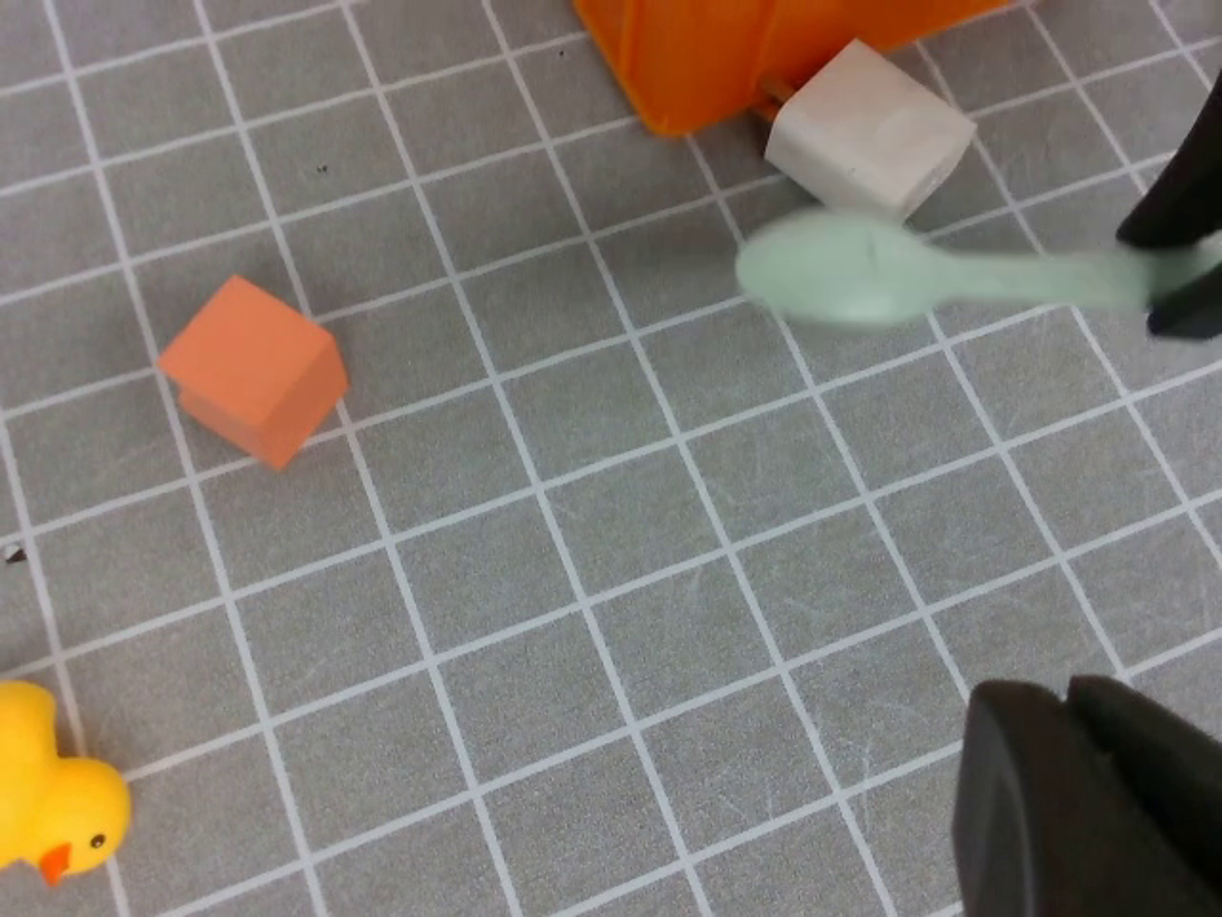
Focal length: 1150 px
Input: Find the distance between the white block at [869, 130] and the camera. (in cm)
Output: 41.0 cm, roughly.
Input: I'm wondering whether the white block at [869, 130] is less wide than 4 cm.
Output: nope
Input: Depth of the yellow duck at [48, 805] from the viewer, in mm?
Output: It's 293 mm away.
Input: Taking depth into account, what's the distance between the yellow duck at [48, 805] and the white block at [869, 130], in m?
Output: That's roughly 0.332 m.
